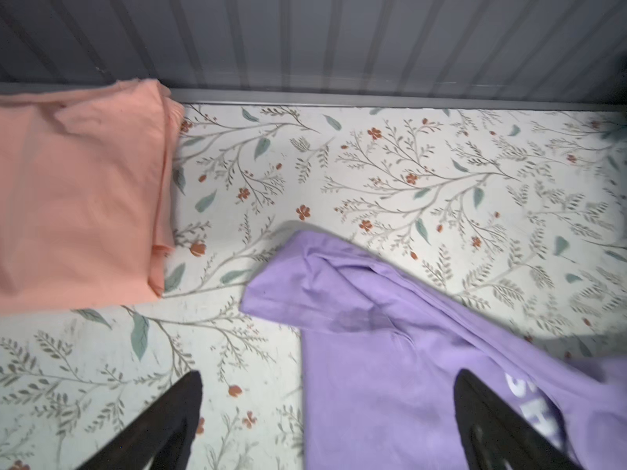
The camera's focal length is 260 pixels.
Counting only the direction the gripper points, the purple cloth located at x=390, y=338 is ahead of the jaw tips by 13.7 centimeters.
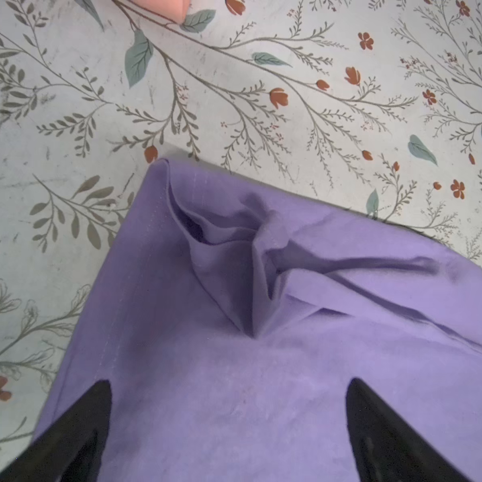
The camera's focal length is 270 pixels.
Counting only the direction the gripper points, the purple cloth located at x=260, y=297 is ahead of the jaw tips by 5.7 centimeters.
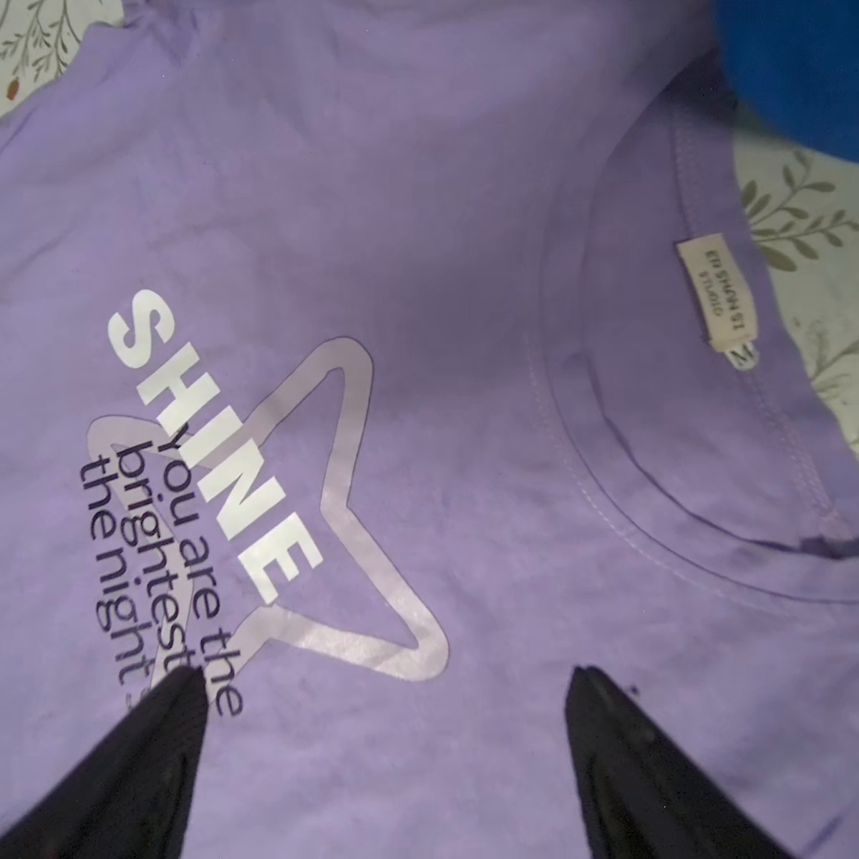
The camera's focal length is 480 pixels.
Counting only the direction the gripper points, the lavender t-shirt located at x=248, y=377 is ahead of the jaw tips by 13.5 centimeters.
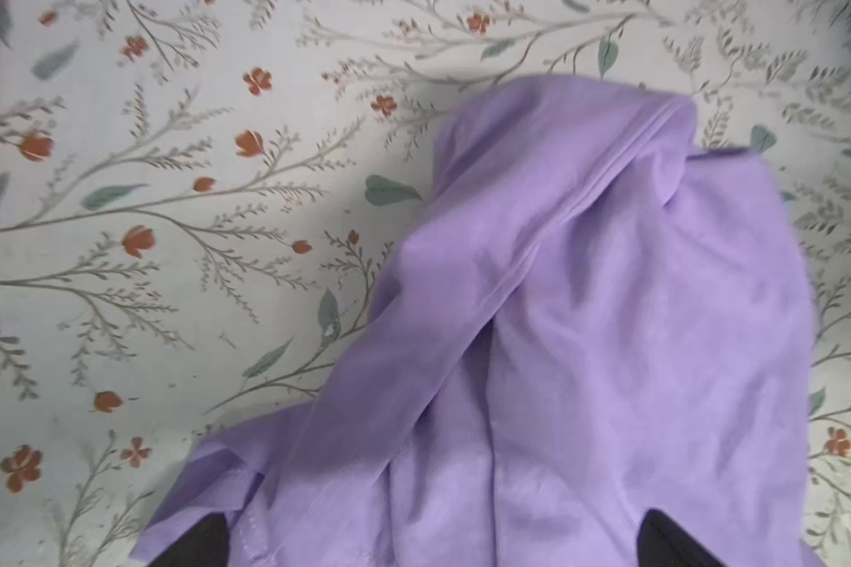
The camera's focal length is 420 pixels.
Counting only the direction the gripper points, the purple cloth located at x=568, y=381 is ahead of the jaw tips by 6.6 centimeters.
